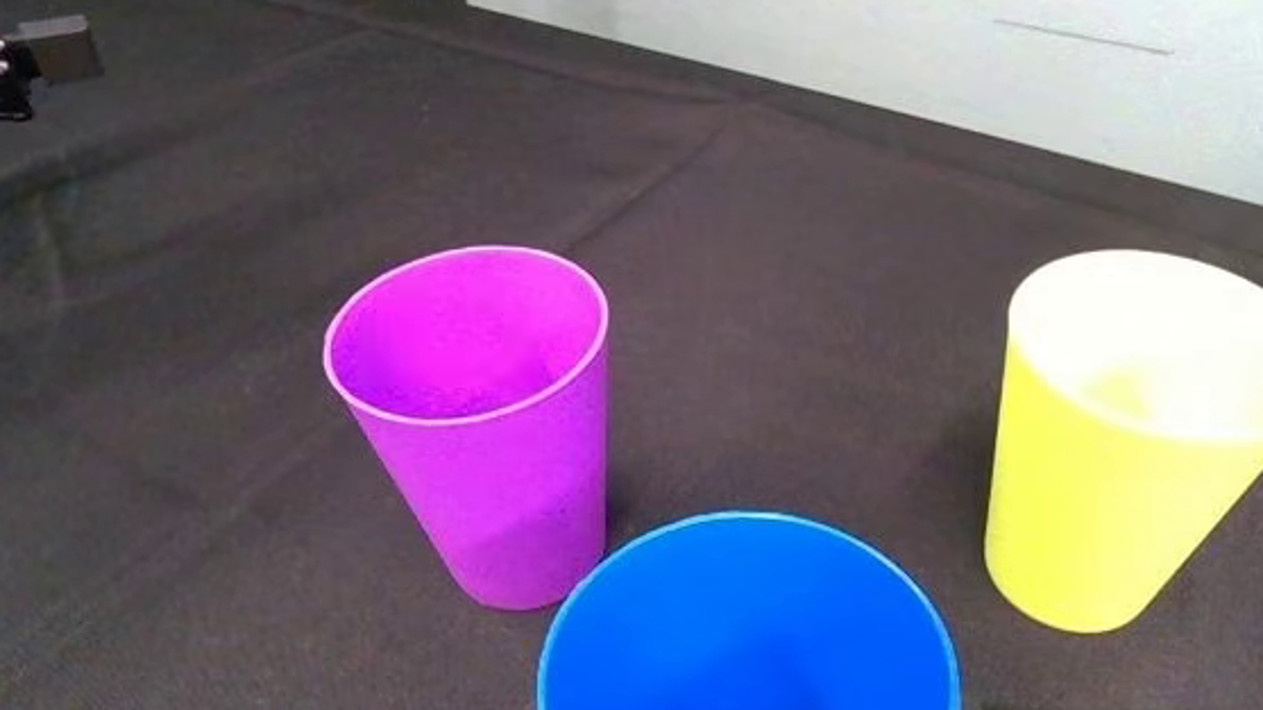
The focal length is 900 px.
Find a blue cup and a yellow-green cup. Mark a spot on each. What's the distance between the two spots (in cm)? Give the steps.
Blue cup: at (753, 699), depth ≈ 18.0 cm
Yellow-green cup: at (1162, 377), depth ≈ 22.1 cm
Gap in the image plane ≈ 12.4 cm
Depth gap = 22.1 - 18.0 = 4.1 cm
Distance = √(gap in the image plane² + depth gap²) = √(12.4² + 4.1²) = 13.1 cm
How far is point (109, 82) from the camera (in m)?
0.51
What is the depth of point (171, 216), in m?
0.40
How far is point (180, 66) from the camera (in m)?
0.52
